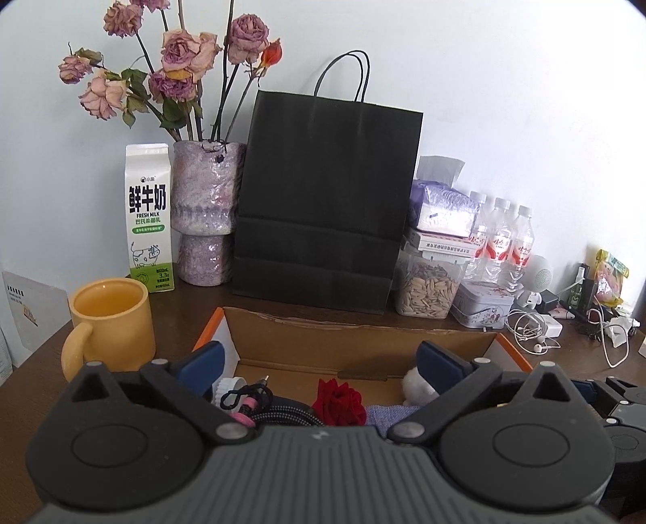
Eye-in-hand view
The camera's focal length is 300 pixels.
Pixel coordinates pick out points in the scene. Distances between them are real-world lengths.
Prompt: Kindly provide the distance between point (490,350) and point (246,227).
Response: ~38.3cm

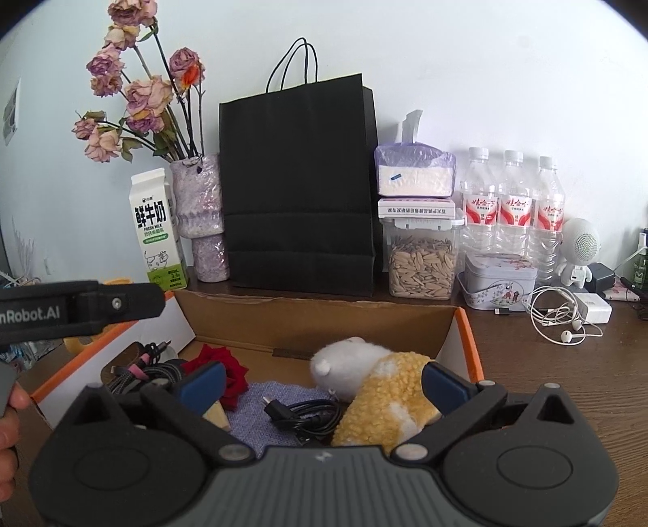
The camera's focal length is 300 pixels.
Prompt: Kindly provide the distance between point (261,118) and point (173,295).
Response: ~29.4cm

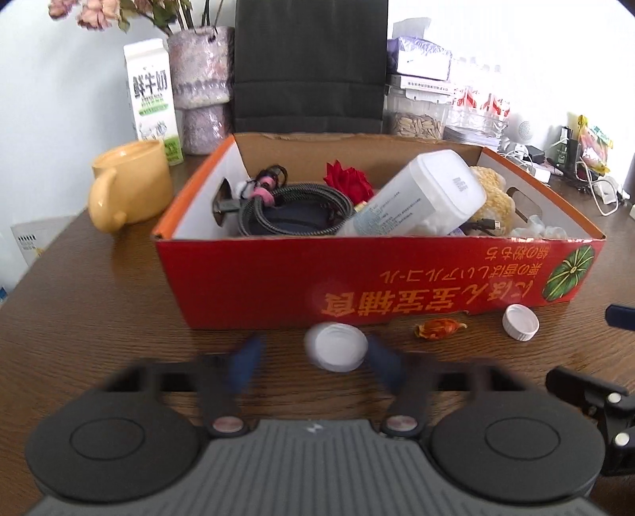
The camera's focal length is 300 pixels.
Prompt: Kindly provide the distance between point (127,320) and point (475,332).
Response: ~24.4cm

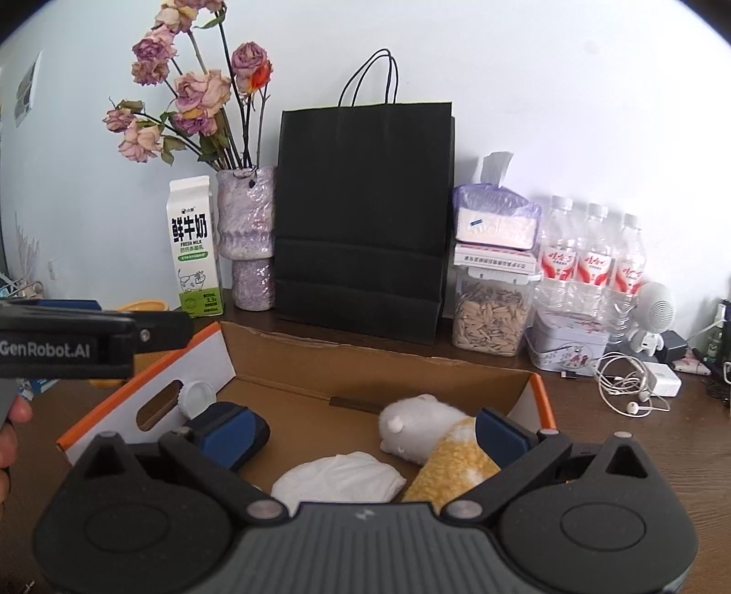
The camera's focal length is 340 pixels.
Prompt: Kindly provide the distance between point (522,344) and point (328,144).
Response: ~39.3cm

